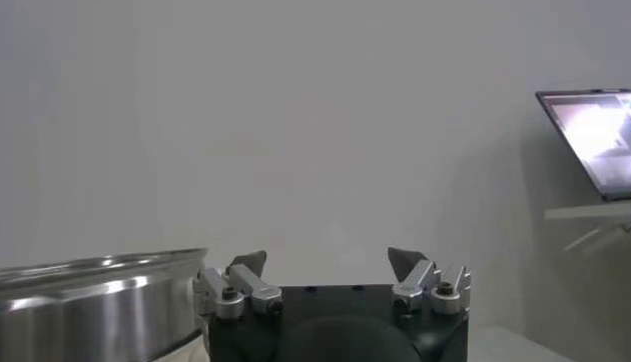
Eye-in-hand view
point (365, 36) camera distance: 71 cm
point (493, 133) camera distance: 70 cm
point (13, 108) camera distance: 65 cm
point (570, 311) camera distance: 65 cm
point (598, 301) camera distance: 66 cm
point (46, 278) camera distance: 20 cm
